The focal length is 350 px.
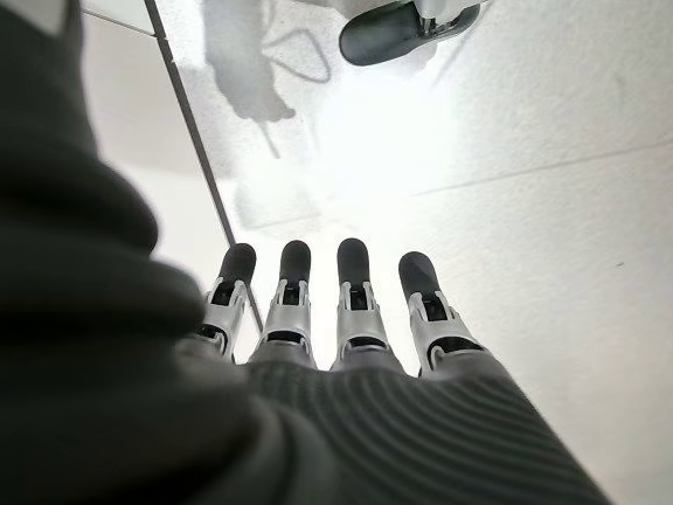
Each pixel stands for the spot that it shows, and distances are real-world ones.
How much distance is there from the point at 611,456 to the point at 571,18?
852 millimetres

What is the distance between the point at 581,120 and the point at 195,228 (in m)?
0.575

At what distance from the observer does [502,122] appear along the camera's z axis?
546 mm

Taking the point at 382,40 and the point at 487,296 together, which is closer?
the point at 382,40

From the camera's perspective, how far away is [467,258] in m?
0.628

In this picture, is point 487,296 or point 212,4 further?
point 487,296

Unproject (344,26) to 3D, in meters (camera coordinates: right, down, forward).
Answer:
(0.009, -0.314, 0.490)

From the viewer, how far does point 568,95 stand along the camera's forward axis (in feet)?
1.755

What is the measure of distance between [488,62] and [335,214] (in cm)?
30.2

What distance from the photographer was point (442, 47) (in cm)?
50.7

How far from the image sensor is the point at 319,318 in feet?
2.201

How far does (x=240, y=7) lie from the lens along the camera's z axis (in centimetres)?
47.1

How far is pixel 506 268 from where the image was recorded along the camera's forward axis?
634 mm

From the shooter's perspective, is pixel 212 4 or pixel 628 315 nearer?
pixel 212 4

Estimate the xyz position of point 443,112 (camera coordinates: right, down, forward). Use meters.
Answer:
(0.155, -0.206, 0.538)

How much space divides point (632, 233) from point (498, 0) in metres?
0.415

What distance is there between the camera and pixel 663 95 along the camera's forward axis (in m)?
0.537

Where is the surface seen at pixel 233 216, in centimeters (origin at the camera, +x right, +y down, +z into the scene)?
(-18.0, -6.3, 58.8)

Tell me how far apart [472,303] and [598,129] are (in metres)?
0.322

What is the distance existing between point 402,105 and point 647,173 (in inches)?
15.11

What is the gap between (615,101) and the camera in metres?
0.539
